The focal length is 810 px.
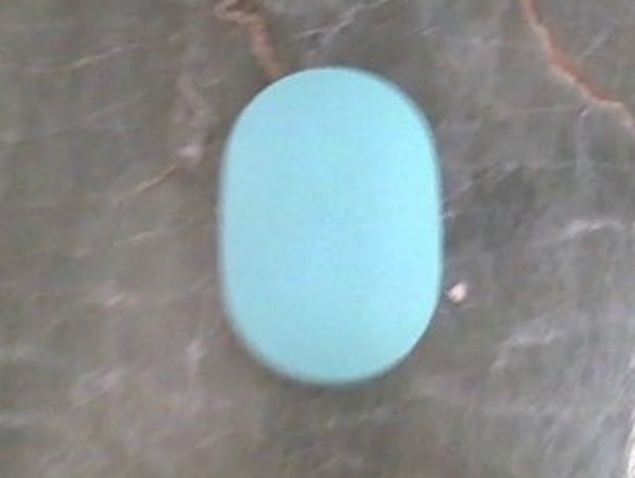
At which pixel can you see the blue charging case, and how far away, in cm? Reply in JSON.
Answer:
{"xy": [330, 228], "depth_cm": 14.8}

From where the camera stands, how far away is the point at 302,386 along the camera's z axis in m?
0.164

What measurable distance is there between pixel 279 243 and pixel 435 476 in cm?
5.7

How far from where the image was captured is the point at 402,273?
14.6 cm

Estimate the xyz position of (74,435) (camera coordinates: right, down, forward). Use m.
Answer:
(-0.050, 0.040, 0.163)

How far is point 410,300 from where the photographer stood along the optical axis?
0.145 m

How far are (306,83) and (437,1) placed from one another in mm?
48

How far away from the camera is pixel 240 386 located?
16.4 cm

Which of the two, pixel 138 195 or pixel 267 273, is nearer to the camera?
pixel 267 273

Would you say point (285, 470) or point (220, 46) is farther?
point (220, 46)

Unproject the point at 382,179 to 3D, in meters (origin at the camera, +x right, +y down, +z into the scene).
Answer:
(0.012, -0.011, 0.149)

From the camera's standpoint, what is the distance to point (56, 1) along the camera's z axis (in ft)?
0.604

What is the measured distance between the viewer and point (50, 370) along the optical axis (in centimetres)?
16.6

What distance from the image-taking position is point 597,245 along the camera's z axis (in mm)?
170

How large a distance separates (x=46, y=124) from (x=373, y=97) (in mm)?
75

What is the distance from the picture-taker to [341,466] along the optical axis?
16.1 centimetres
